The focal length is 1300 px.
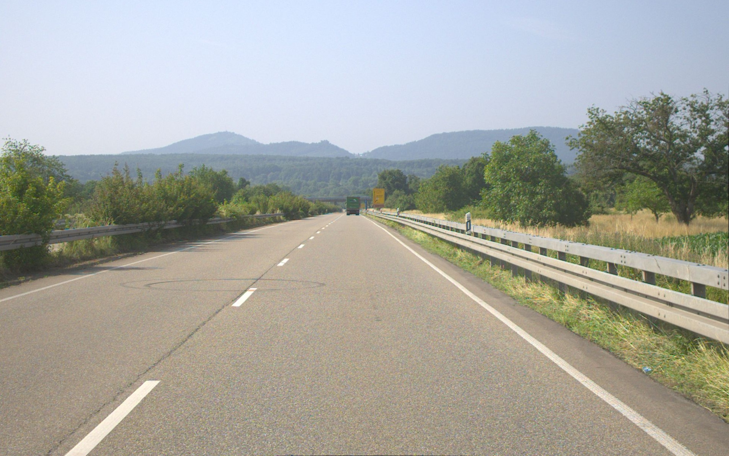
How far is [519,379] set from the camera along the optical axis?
37.3ft

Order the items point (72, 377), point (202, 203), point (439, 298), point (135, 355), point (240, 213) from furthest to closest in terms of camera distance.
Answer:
point (240, 213)
point (202, 203)
point (439, 298)
point (135, 355)
point (72, 377)

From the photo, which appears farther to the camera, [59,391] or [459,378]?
[459,378]

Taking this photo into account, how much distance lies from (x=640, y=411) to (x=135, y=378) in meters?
4.37

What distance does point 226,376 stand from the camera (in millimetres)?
11492

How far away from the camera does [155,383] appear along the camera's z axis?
35.9ft

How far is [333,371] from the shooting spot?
38.5 ft

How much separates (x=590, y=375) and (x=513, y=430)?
2.97 meters

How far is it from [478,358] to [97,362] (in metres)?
3.70

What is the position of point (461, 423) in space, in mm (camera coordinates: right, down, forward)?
(700, 1395, 9129)

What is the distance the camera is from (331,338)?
1462 cm

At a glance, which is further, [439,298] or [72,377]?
[439,298]

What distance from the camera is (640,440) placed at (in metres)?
8.44

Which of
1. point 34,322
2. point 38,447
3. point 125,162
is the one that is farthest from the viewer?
point 125,162

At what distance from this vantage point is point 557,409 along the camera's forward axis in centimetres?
974

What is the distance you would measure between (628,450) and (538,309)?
10.3 metres

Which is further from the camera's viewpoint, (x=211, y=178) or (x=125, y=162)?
(x=211, y=178)

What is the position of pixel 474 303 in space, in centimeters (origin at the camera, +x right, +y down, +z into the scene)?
(169, 120, 1951)

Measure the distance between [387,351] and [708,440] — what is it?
5351mm

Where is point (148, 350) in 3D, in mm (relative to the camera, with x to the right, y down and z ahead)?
(-2202, 1304, 13401)

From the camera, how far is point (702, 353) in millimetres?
12076

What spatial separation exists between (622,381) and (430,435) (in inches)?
121

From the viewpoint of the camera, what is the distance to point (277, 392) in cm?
1056
